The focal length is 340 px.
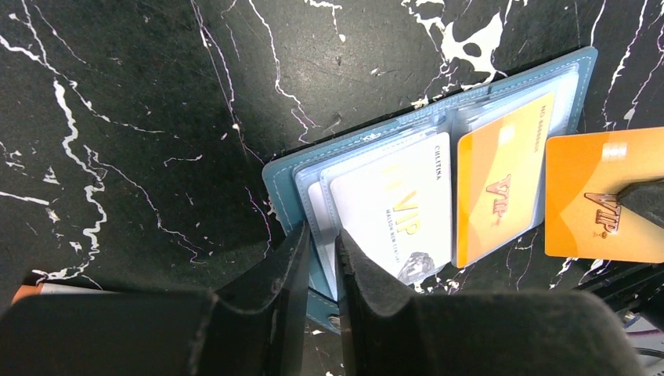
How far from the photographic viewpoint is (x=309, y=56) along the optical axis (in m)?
0.115

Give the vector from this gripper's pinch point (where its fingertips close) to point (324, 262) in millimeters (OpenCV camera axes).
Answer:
(2, 16, 10)

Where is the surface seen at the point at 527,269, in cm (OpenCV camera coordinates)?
(15.1, 5.8, 25.1)

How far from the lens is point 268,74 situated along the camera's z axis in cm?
11.3

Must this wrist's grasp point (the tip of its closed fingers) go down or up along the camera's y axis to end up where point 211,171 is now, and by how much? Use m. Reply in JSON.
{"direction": "up", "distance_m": 0.025}

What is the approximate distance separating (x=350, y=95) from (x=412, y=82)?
0.026 m

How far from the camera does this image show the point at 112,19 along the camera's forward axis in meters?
0.092

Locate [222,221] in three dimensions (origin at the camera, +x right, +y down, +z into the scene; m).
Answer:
(-0.043, 0.012, 0.140)

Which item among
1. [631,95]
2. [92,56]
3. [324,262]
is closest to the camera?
[92,56]

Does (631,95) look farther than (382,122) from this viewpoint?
Yes

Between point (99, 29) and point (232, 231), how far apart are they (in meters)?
0.084

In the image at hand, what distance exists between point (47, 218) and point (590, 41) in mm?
232

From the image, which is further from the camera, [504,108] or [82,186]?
[504,108]

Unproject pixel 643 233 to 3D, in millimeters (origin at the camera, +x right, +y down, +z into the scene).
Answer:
(162, 22, 170)

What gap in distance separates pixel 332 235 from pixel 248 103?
0.219 ft

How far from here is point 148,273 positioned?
0.142 meters

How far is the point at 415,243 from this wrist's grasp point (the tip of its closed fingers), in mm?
52

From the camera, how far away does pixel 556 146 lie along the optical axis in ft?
0.536

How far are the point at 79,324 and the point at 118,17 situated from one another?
0.092 metres

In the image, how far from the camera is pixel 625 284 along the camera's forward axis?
1.070 feet

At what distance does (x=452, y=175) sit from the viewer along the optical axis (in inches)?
6.21

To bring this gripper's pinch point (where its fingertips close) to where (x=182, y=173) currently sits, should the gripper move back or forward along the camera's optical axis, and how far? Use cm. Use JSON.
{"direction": "back", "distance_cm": 2.7}

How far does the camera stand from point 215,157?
0.124 meters

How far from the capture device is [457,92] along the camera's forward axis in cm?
14.3

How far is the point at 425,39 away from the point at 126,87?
0.103m

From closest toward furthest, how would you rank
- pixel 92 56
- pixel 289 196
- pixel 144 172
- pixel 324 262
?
pixel 92 56
pixel 144 172
pixel 289 196
pixel 324 262
